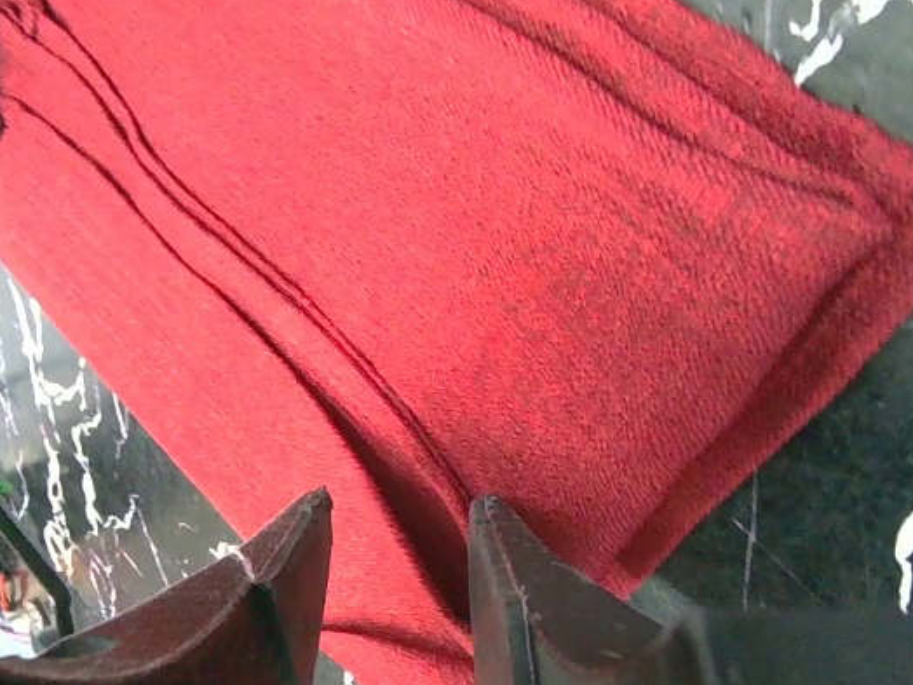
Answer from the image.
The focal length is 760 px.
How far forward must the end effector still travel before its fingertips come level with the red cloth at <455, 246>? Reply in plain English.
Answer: Approximately 3.8 cm.
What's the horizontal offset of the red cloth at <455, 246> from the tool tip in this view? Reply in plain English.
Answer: I'd say 1.3 cm right.
